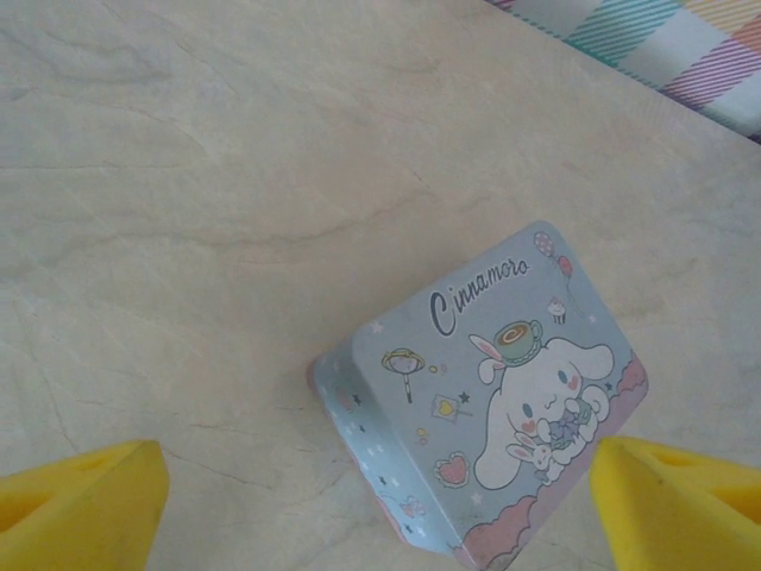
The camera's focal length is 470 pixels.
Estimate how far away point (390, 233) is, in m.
0.340
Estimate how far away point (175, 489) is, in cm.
23.0
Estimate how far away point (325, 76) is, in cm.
36.4
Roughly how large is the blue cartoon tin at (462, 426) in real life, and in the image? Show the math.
True span ≈ 18.2 cm
Edge pixels: (370, 483), (620, 331)
Span in the image = sqrt((620 - 370)^2 + (483 - 331)^2) = 293 px
